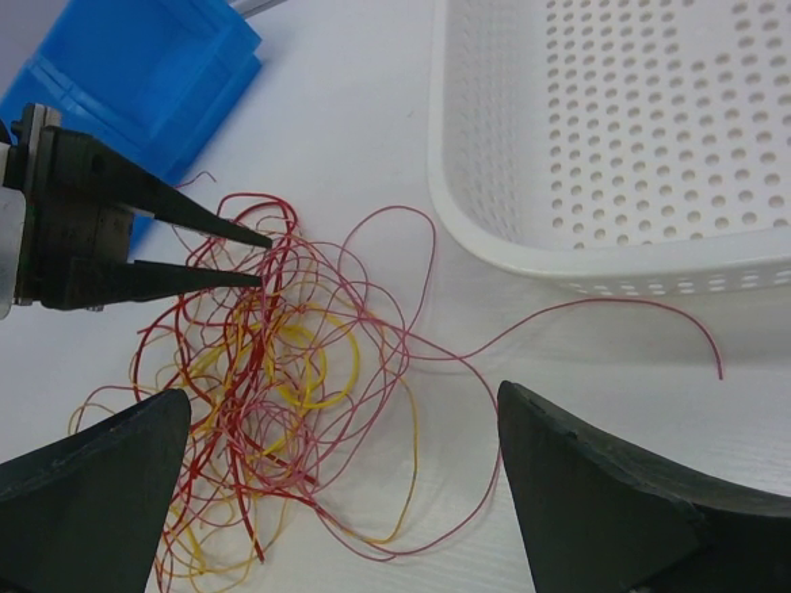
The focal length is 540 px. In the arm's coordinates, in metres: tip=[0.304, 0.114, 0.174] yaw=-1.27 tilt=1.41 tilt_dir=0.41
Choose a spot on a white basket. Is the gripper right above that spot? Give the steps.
White basket: pixel (603, 129)
Where the gripper would land: (518, 491)
Gap right in the image ≈ 0.082 m
Gap up in the image ≈ 0.184 m
Image right, in the arm's axes = (cos(yaw), sin(yaw)) = (cos(-1.27), sin(-1.27)) = (0.296, -0.955)
Image up, in the arm's axes = (-sin(yaw), cos(yaw)) = (0.955, 0.296)
Move = gap right * image right + gap up * image up = 0.082 * (0.296, -0.955) + 0.184 * (0.955, 0.296) = (0.200, -0.024) m
Goal = tip + move = (0.304, 0.114) + (0.200, -0.024) = (0.504, 0.090) m
Length of the move = sqrt(0.200^2 + (-0.024)^2) = 0.201 m
Lined up (within 0.02 m)? 0.201 >= 0.02, so no
